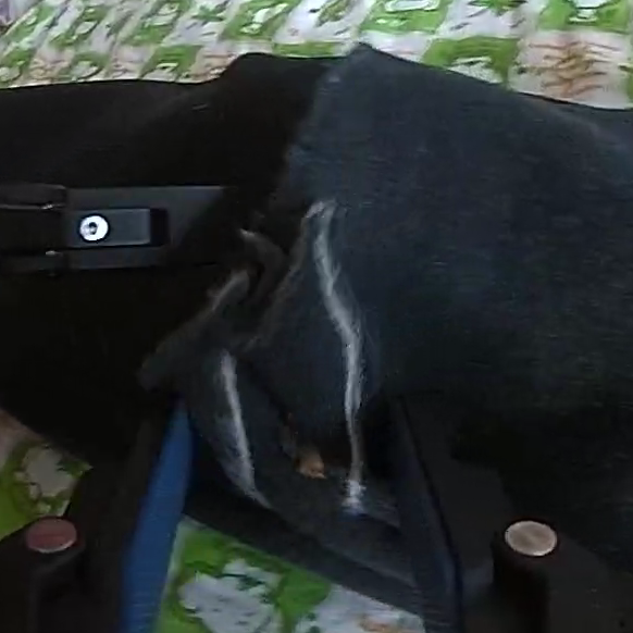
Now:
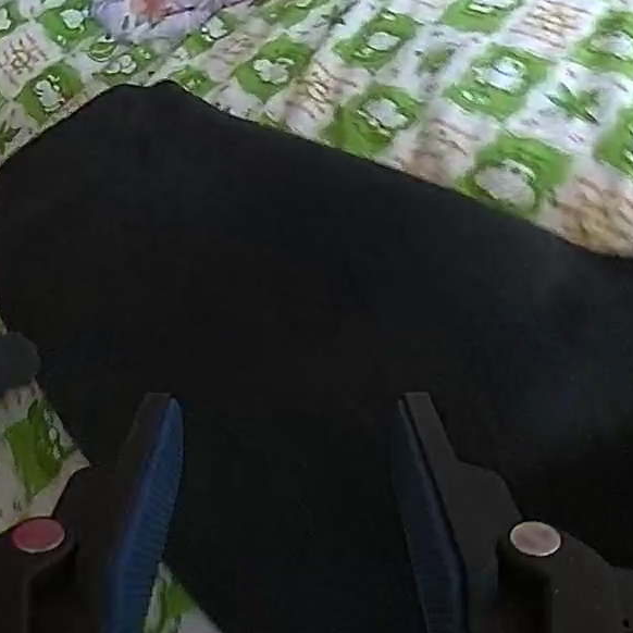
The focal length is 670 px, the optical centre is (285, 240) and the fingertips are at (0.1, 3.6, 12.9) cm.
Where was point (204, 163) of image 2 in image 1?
out of view
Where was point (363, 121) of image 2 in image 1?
[67, 79]
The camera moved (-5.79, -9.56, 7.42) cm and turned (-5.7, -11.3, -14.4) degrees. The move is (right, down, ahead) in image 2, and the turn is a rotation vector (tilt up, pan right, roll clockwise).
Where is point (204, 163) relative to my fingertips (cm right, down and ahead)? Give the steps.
Same point in image 1: out of view, so can't triangulate
Depth ~ 26.4 cm
Right of the camera = (x - centre x) * depth / focal length = (204 - 285) * 26.4 / 670 = -3.2 cm
Down from the camera = (y - centre y) * depth / focal length = (163 - 240) * 26.4 / 670 = -3.0 cm
Offset = (right, down, depth) - fingertips = (-3.2, -3.0, 26.4) - (0.1, 3.6, 12.9) = (-3.3, -6.6, 13.5) cm
Would closing now pinch that exact spot? no
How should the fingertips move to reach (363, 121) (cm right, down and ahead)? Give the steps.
Same point in image 1: (67, 79)
Lens distortion: too large to triangulate
Depth ~ 29.6 cm
Right of the camera = (x - centre x) * depth / focal length = (363 - 285) * 29.6 / 670 = 3.4 cm
Down from the camera = (y - centre y) * depth / focal length = (121 - 240) * 29.6 / 670 = -5.3 cm
Offset = (right, down, depth) - fingertips = (3.4, -5.3, 29.6) - (0.1, 3.6, 12.9) = (3.3, -8.9, 16.7) cm
Would closing now pinch that exact spot? no
